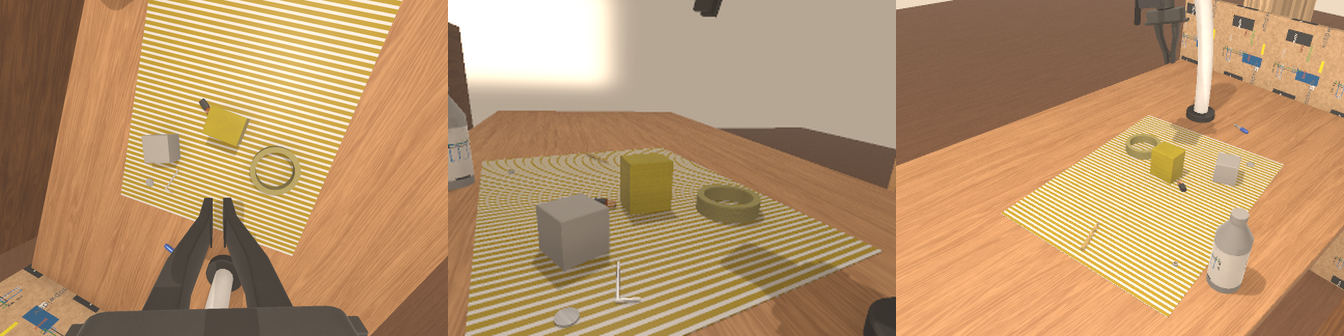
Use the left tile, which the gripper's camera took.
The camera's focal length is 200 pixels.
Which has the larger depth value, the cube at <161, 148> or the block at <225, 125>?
cube
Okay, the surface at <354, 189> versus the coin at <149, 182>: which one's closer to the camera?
surface at <354, 189>
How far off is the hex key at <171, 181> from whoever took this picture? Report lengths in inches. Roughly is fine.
18
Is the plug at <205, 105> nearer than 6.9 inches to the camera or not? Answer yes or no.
no
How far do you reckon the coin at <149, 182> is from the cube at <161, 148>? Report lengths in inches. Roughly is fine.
5
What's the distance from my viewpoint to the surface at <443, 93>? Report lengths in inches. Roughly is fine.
13
